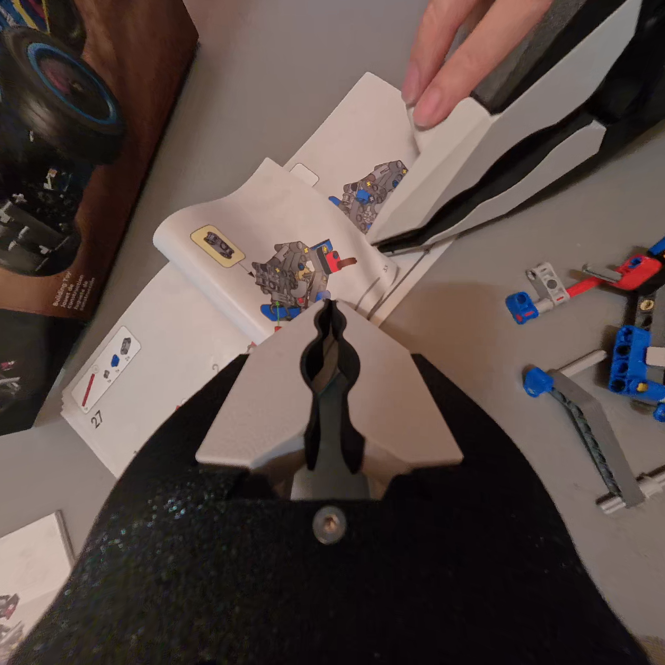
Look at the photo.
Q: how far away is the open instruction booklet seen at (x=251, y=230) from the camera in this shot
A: The open instruction booklet seen at (x=251, y=230) sits about 152 millimetres away.
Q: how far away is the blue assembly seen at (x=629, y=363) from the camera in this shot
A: The blue assembly seen at (x=629, y=363) sits about 119 millimetres away.
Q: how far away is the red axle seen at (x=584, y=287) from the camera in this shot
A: The red axle seen at (x=584, y=287) sits about 138 millimetres away.
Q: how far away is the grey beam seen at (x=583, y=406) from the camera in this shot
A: The grey beam seen at (x=583, y=406) sits about 122 millimetres away.
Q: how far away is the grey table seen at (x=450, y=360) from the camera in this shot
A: The grey table seen at (x=450, y=360) sits about 146 millimetres away.
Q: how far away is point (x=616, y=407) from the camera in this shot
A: Point (x=616, y=407) sits about 135 millimetres away.
